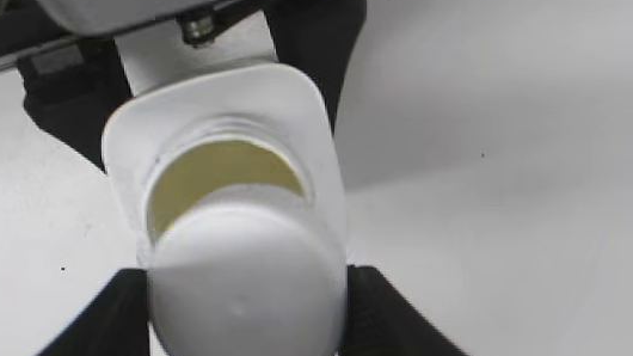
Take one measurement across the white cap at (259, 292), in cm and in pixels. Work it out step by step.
Actual size ≈ 3.5 cm
Edge pixels: (151, 292), (345, 292)
Size in the image = 345 − 151 = 194 px
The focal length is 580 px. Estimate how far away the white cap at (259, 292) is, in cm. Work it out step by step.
Depth = focal length × actual size ÷ size in the image = 580 × 3.5 ÷ 194 = 10.5 cm
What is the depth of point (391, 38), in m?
0.23
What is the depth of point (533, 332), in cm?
24.6
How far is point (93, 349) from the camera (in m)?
0.09
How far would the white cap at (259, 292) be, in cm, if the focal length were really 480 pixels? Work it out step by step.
Depth = focal length × actual size ÷ size in the image = 480 × 3.5 ÷ 194 = 8.7 cm
